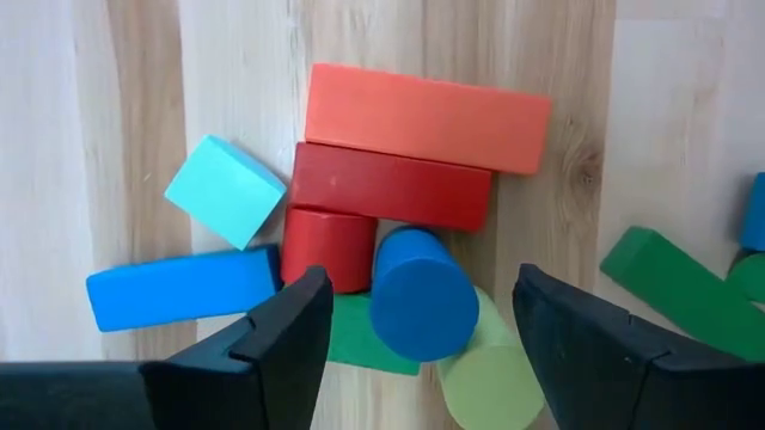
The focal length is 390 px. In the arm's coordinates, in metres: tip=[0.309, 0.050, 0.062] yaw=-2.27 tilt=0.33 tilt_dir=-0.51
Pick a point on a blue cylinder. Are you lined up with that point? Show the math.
Blue cylinder: at (417, 293)
Going straight down, the gripper lands at: (421, 286)
Offset right in the picture ≈ -0.001 m
Offset up in the picture ≈ -0.002 m
Picture right, in the arm's axes = (cos(yaw), sin(yaw)) = (cos(-2.27), sin(-2.27)) = (-0.644, -0.765)
Picture up, in the arm's axes = (-sin(yaw), cos(yaw)) = (0.765, -0.644)
Move = offset right × picture right + offset up × picture up = -0.001 × (-0.644, -0.765) + (-0.002) × (0.765, -0.644) = (-0.001, 0.002) m
New position = tip + move = (0.309, 0.050) + (-0.001, 0.002) = (0.308, 0.052) m
Distance to move = √((-0.001)² + 0.002²) = 0.002 m
Lined up (within 0.02 m)? 0.002 < 0.02, so yes
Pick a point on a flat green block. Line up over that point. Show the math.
Flat green block: at (357, 341)
Going straight down, the gripper lands at: (421, 286)
Offset right in the picture ≈ -0.025 m
Offset up in the picture ≈ -0.031 m
Picture right, in the arm's axes = (cos(yaw), sin(yaw)) = (cos(-2.27), sin(-2.27)) = (-0.644, -0.765)
Picture up, in the arm's axes = (-sin(yaw), cos(yaw)) = (0.765, -0.644)
Move = offset right × picture right + offset up × picture up = -0.025 × (-0.644, -0.765) + (-0.031) × (0.765, -0.644) = (-0.008, 0.039) m
New position = tip + move = (0.309, 0.050) + (-0.008, 0.039) = (0.301, 0.089) m
Distance to move = √((-0.008)² + 0.039²) = 0.040 m
Lined up before the move (within 0.02 m)? 0.040 ≥ 0.02, so no
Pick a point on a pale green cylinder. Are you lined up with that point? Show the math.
Pale green cylinder: at (496, 382)
Going straight down, the gripper lands at: (421, 286)
Offset right in the picture ≈ 0.021 m
Offset up in the picture ≈ -0.028 m
Picture right, in the arm's axes = (cos(yaw), sin(yaw)) = (cos(-2.27), sin(-2.27)) = (-0.644, -0.765)
Picture up, in the arm's axes = (-sin(yaw), cos(yaw)) = (0.765, -0.644)
Move = offset right × picture right + offset up × picture up = 0.021 × (-0.644, -0.765) + (-0.028) × (0.765, -0.644) = (-0.035, 0.002) m
New position = tip + move = (0.309, 0.050) + (-0.035, 0.002) = (0.274, 0.052) m
Distance to move = √((-0.035)² + 0.002²) = 0.035 m
Lined up (within 0.02 m)? 0.035 ≥ 0.02, so no
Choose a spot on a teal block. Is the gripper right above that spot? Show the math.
Teal block: at (225, 190)
Going straight down, the gripper lands at: (421, 286)
Offset right in the picture ≈ -0.073 m
Offset up in the picture ≈ 0.029 m
Picture right, in the arm's axes = (cos(yaw), sin(yaw)) = (cos(-2.27), sin(-2.27)) = (-0.644, -0.765)
Picture up, in the arm's axes = (-sin(yaw), cos(yaw)) = (0.765, -0.644)
Move = offset right × picture right + offset up × picture up = -0.073 × (-0.644, -0.765) + 0.029 × (0.765, -0.644) = (0.069, 0.037) m
New position = tip + move = (0.309, 0.050) + (0.069, 0.037) = (0.378, 0.087) m
Distance to move = √(0.069² + 0.037²) = 0.078 m
Lined up (within 0.02 m)? 0.078 ≥ 0.02, so no
